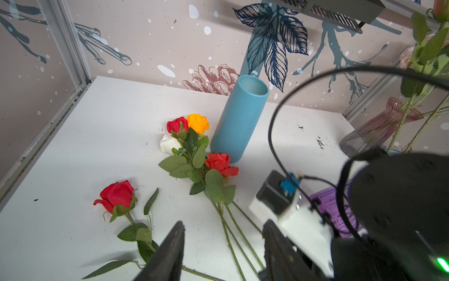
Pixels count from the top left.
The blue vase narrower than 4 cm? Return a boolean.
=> False
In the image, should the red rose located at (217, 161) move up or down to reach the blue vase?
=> Up.
